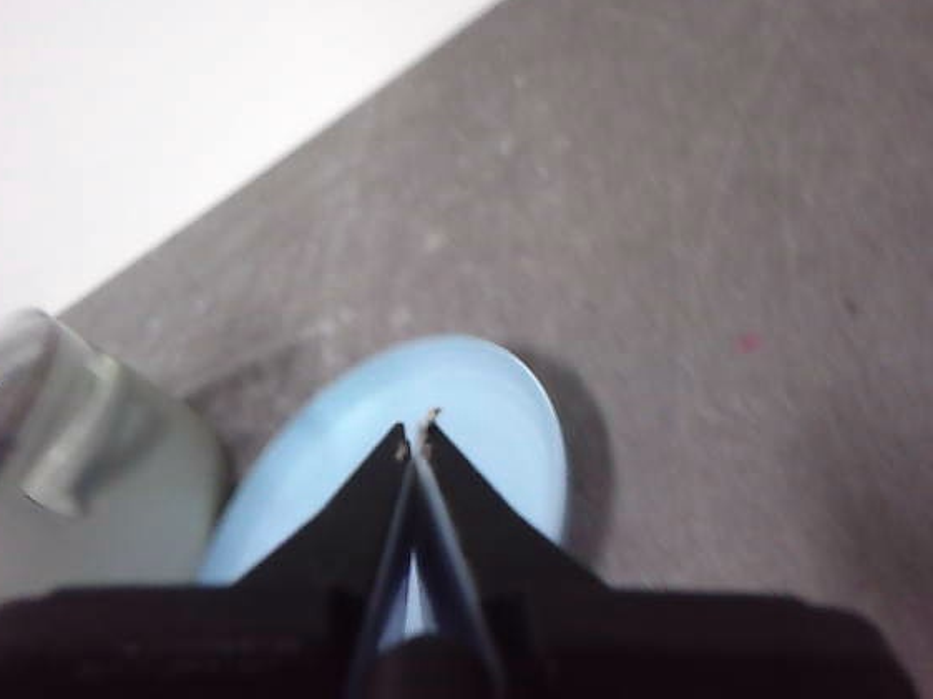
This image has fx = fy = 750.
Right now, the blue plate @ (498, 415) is 20.7cm from the gripper tips.
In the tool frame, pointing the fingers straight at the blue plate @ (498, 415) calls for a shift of 3.8cm right and 9.9cm down.
